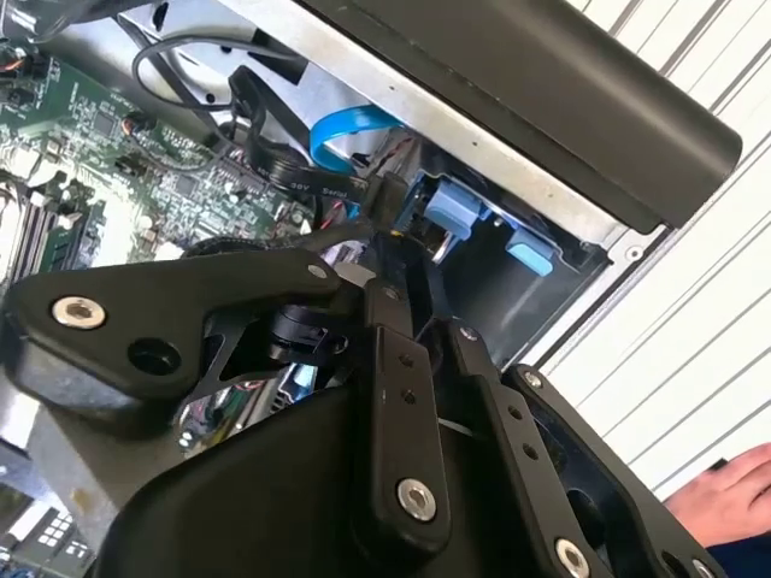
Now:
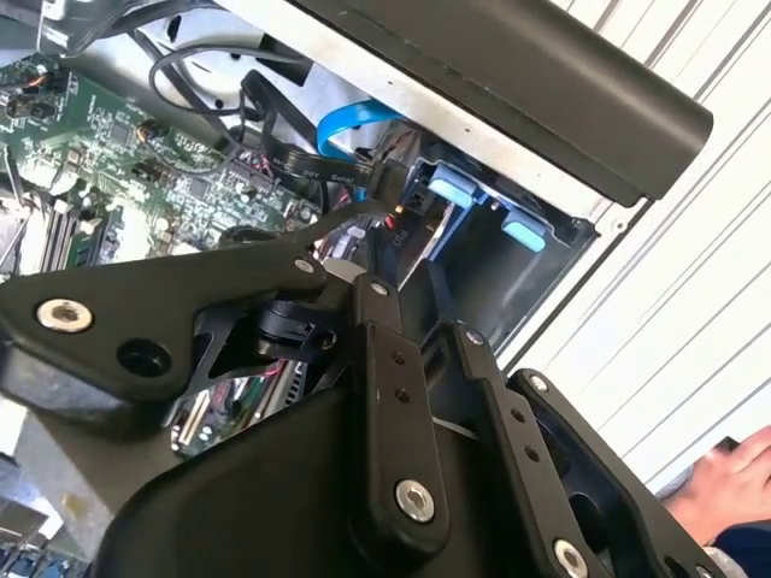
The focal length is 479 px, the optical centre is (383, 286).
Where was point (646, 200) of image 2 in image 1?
[664, 227]
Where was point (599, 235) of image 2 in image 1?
[611, 262]
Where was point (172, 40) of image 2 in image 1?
[158, 28]
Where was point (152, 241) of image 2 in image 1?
[135, 239]
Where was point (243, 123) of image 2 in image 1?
[235, 119]
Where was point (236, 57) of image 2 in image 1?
[227, 50]
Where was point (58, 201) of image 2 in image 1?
[35, 193]
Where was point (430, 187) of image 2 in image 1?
[431, 203]
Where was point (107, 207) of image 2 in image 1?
[88, 201]
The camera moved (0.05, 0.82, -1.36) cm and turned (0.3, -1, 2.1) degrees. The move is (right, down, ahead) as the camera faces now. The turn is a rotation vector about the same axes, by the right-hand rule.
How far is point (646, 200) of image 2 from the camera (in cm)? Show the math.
In image 1: (664, 227)
Lens distortion: small
Without the rotation = (664, 227) rotated by (-0.3, 1, -2.1) degrees = (673, 218)
Disparity in x = 673 - 646 = 27 px
Pixels from centre = 673 - 383 = 290 px
Depth = (focal length * move right - pixels from centre * move ahead) / disparity = (479 * 0.05 - 290 * (-1.36)) / 27 = (23.95 - (-394.4)) / 27 = 418.35 / 27 = 15.5 cm
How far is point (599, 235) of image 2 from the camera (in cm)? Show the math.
In image 1: (611, 262)
Lens distortion: small
Without the rotation = (611, 262) rotated by (-0.3, 1, -2.1) degrees = (620, 256)
Disparity in x = 620 - 599 = 21 px
Pixels from centre = 620 - 383 = 237 px
Depth = (focal length * move right - pixels from centre * move ahead) / disparity = (479 * 0.05 - 237 * (-1.36)) / 21 = (23.95 - (-322.32)) / 21 = 346.27 / 21 = 16.5 cm
